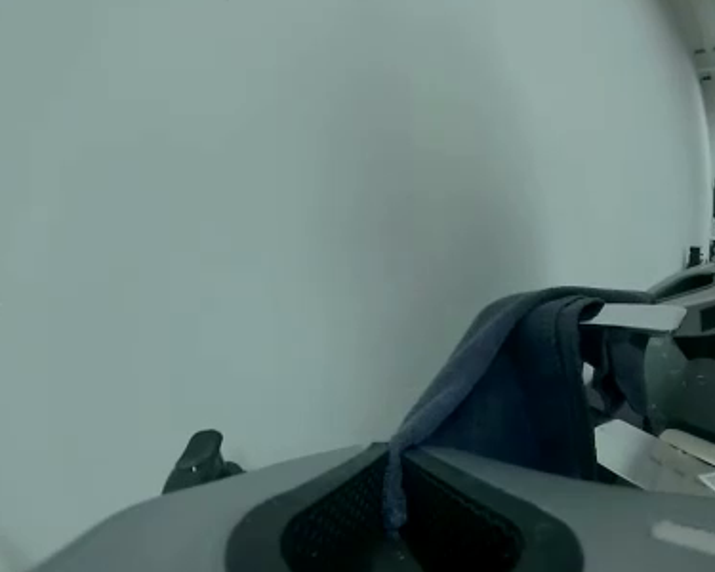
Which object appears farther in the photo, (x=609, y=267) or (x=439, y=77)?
(x=609, y=267)

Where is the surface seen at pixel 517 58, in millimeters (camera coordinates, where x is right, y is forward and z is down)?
(145, 211, -221)

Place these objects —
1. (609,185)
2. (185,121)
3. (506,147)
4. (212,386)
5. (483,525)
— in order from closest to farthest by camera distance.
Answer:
(483,525) < (185,121) < (212,386) < (506,147) < (609,185)

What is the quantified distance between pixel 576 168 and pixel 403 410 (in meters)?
0.320

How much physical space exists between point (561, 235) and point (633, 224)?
0.907 feet

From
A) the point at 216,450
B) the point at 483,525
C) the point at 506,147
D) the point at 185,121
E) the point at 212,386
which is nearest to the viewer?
the point at 483,525

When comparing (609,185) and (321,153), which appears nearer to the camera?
(321,153)

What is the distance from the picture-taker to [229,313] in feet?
0.472

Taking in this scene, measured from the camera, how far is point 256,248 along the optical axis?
0.146 meters

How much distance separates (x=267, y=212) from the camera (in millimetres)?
146

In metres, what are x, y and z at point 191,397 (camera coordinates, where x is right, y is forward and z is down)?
(-0.090, 0.138, 0.058)

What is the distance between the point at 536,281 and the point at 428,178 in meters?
0.158

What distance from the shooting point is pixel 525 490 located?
0.060 metres

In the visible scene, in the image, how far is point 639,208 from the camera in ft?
1.221

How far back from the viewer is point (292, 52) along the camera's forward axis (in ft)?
0.454

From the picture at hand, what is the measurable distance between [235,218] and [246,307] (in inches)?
1.81

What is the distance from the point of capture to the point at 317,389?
169 mm

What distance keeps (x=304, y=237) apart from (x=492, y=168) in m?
0.161

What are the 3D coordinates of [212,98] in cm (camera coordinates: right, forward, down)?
(-7.4, 12.6, -9.5)

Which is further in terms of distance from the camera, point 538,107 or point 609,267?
point 609,267

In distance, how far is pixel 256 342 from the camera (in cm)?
15.2

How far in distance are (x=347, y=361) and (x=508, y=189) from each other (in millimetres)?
190

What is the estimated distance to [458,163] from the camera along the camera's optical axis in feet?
0.636
